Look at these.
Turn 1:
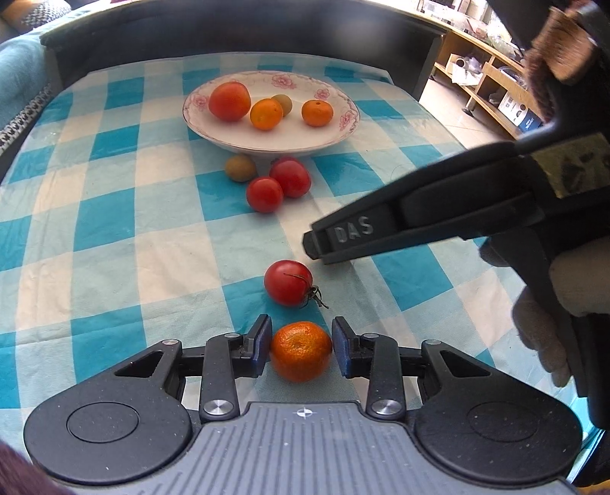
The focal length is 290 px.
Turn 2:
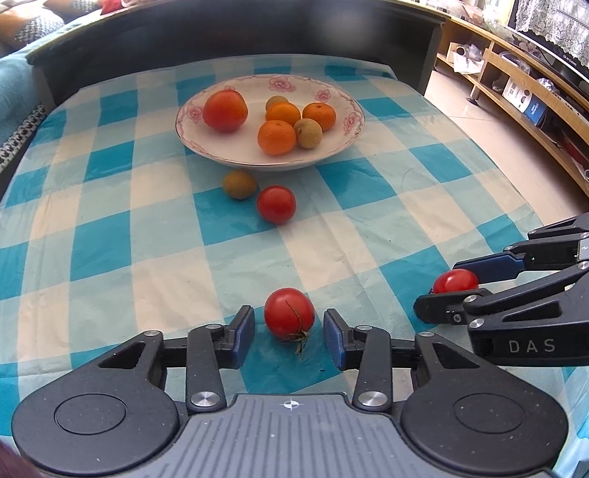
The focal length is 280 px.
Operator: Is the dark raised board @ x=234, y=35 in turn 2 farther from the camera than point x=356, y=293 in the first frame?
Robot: yes
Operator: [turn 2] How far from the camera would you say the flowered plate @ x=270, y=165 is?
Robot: approx. 201 millimeters
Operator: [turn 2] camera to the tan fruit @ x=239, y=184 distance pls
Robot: approx. 213 millimeters
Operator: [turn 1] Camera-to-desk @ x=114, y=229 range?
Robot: approx. 185 millimeters
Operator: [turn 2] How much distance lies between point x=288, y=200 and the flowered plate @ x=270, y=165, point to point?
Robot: approx. 28 millimeters
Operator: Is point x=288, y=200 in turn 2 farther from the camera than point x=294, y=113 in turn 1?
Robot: no
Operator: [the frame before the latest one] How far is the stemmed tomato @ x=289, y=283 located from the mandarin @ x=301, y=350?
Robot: approx. 48 millimeters
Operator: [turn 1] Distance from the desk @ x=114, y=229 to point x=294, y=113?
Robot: approx. 227 millimeters
